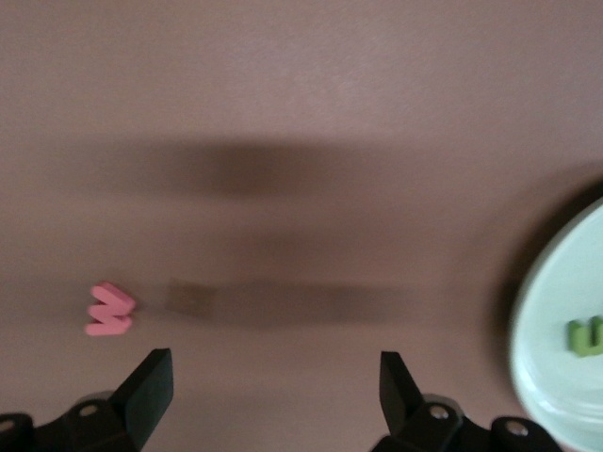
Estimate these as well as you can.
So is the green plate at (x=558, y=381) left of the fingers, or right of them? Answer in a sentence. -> In the photo, the green plate at (x=558, y=381) is found to the right of the gripper.
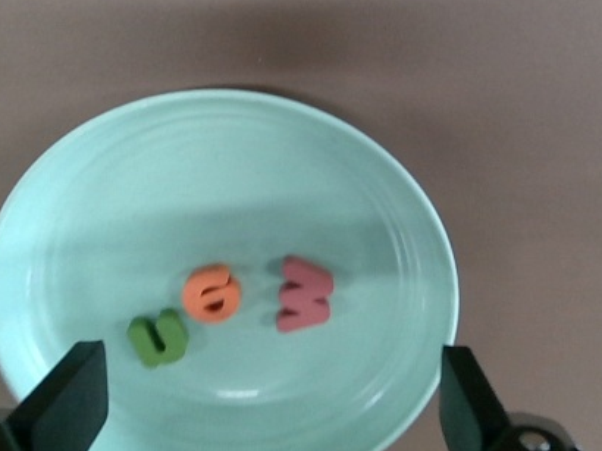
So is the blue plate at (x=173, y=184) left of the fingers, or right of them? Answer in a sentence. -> In the photo, the blue plate at (x=173, y=184) is found to the left of the gripper.
